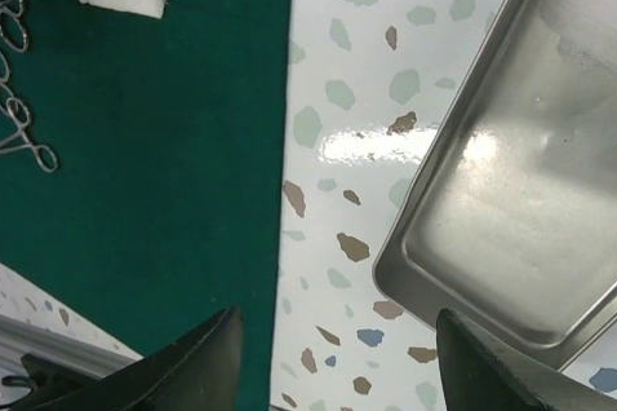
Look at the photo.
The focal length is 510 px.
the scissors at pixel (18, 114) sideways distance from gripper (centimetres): 24 left
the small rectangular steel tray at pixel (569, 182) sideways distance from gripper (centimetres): 9 right
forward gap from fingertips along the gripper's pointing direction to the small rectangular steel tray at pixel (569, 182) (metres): 0.06
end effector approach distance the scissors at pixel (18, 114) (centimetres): 24
